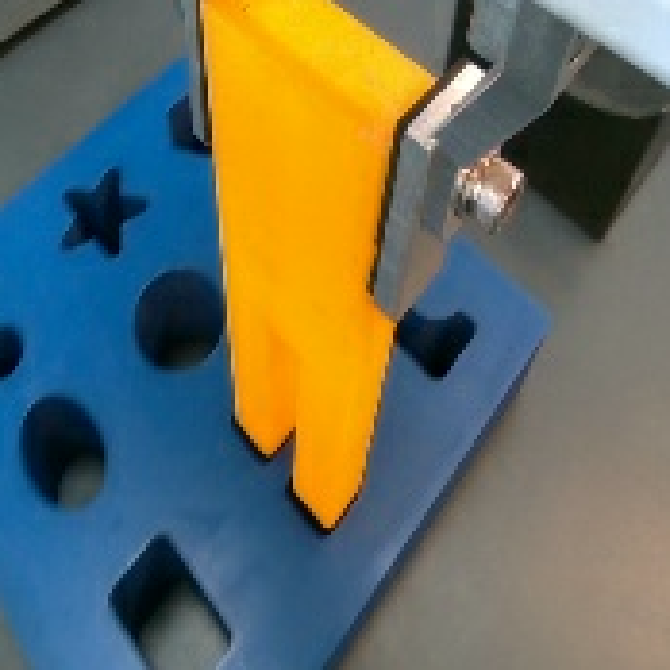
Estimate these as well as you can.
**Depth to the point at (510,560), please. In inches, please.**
11.2 in from the camera.

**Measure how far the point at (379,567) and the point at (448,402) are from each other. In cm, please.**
That's roughly 6.1 cm.

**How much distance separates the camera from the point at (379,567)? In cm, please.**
Around 23.0 cm.

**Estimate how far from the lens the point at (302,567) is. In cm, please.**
The depth is 22.8 cm.

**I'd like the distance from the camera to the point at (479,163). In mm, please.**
About 108 mm.

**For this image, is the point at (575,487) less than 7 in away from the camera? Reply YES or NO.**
NO

